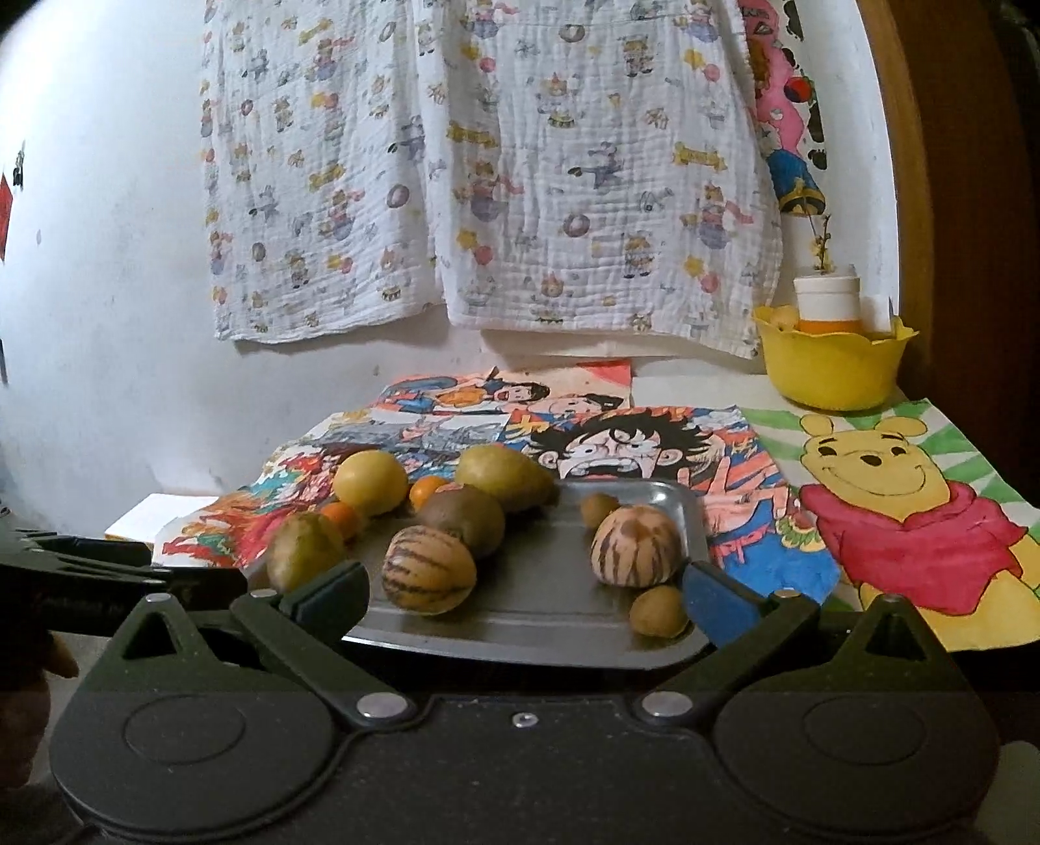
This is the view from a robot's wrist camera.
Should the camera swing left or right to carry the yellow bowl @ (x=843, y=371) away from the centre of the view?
left
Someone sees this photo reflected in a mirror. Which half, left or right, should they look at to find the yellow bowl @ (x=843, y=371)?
left
